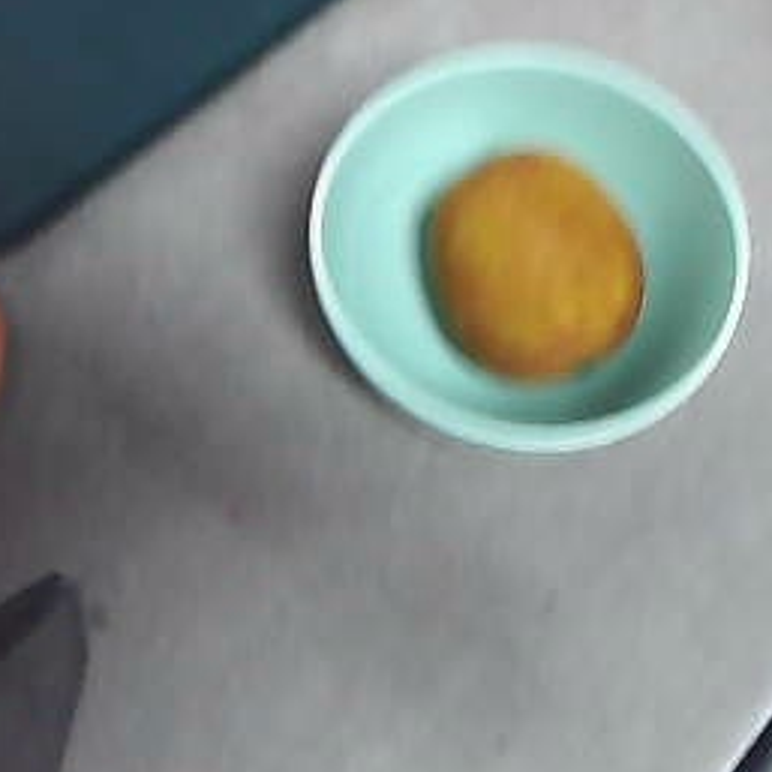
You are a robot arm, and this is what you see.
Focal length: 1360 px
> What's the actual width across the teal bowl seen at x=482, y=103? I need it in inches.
5 in
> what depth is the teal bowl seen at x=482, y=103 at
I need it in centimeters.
41 cm
